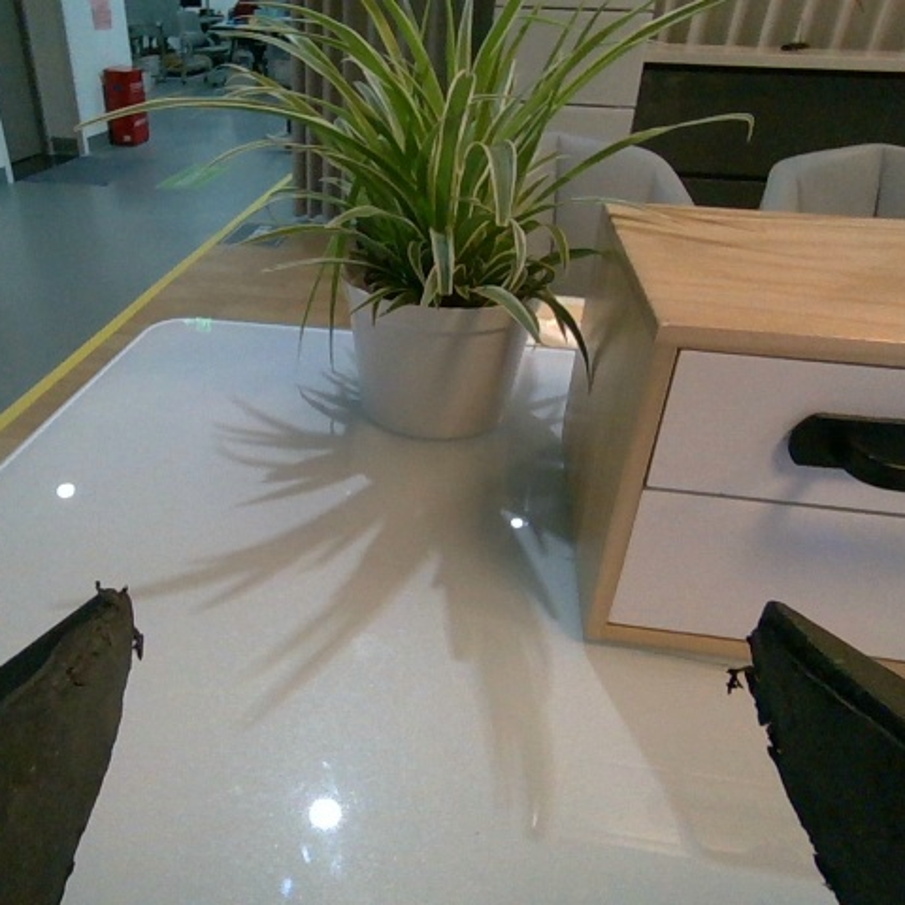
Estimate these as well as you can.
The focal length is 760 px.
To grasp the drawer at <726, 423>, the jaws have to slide right.
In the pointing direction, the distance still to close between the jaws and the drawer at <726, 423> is 0.253m.
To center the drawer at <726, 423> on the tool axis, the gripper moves 0.170m to the right and 0.099m down.
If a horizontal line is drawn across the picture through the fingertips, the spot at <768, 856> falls below it.
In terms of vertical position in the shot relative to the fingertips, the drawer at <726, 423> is further up.
